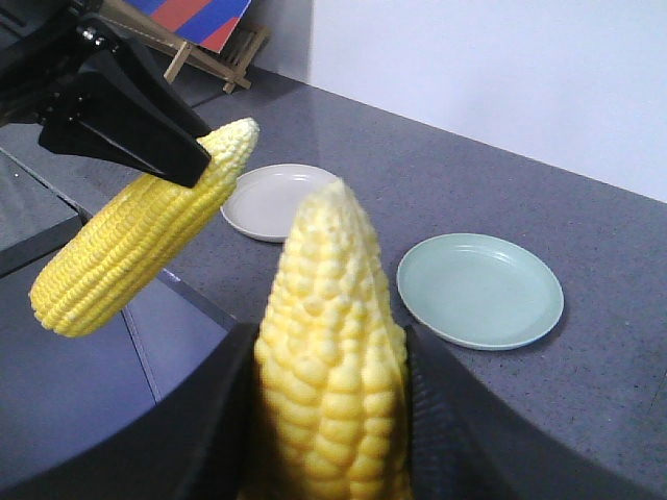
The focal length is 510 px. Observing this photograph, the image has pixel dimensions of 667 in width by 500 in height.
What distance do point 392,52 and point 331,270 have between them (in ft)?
3.409

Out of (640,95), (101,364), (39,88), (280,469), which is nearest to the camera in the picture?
(280,469)

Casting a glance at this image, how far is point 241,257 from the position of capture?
0.769 meters

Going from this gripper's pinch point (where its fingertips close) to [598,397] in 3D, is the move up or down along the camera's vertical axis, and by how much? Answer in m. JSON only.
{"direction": "down", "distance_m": 0.149}

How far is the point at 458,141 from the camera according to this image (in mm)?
1030

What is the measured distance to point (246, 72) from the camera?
4.331 feet

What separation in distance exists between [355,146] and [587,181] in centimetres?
41.9

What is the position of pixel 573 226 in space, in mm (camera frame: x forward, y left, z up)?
(807, -368, 11)

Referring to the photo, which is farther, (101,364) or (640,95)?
(101,364)

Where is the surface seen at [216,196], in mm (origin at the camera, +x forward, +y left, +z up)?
(306, 70, 22)

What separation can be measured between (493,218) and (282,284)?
2.509 ft

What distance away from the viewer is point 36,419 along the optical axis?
1.007 metres

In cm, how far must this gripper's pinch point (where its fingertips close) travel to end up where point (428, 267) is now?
61.2

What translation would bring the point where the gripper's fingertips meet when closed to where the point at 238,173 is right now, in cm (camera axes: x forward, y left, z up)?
(18.6, 5.7, 6.6)

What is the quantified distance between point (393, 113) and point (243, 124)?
88.0 centimetres

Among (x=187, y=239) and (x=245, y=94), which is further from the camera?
(x=245, y=94)

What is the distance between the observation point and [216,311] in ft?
2.334

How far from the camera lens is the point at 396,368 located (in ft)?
0.340

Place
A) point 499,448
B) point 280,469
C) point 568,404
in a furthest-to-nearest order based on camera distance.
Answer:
point 568,404, point 280,469, point 499,448

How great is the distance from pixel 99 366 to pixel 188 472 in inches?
42.18

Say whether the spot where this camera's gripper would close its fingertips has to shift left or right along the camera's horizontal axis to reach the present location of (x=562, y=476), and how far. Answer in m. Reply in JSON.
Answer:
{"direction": "right", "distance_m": 0.028}

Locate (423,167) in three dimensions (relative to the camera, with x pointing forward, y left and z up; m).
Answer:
(0.951, -0.162, 0.123)

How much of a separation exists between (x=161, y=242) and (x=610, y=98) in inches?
30.63

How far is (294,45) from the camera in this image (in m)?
1.242

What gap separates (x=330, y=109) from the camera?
3.782 feet

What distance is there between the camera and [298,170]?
3.008ft

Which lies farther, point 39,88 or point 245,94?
point 245,94
